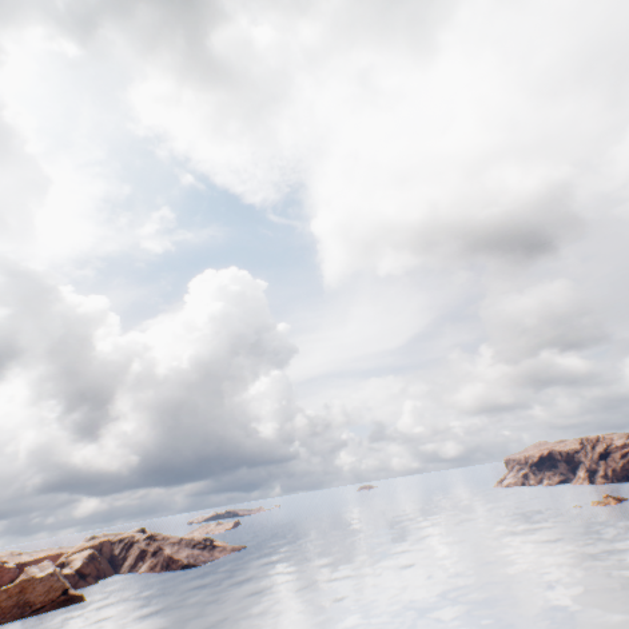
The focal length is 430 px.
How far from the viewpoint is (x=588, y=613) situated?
4909cm

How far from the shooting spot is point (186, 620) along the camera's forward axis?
70.7 meters

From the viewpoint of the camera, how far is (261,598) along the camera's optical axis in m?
76.1

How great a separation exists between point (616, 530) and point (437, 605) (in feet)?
154

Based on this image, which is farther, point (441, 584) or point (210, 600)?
point (210, 600)

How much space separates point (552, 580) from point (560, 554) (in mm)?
14508

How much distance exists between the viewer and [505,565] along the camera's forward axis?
2863 inches

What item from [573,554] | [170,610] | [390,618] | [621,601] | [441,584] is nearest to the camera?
[621,601]

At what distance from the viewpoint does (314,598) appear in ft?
233

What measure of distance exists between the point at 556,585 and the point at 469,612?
1385 cm

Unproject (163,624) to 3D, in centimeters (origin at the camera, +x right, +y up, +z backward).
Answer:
(-2450, -4969, -7059)

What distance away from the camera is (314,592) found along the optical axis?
74.9m

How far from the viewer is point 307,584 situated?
8116cm

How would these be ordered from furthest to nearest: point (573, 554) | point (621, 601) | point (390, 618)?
point (573, 554) → point (390, 618) → point (621, 601)

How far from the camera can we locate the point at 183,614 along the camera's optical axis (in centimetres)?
7408

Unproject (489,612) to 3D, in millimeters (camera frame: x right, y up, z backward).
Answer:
(20779, -35662, -53843)

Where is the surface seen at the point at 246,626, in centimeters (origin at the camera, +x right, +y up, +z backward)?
(-991, -4429, -6276)

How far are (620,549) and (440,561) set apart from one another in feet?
94.5

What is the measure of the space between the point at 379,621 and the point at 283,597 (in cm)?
2425

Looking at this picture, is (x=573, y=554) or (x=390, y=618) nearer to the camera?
(x=390, y=618)

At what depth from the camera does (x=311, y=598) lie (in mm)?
71347

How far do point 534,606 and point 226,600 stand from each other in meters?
52.0
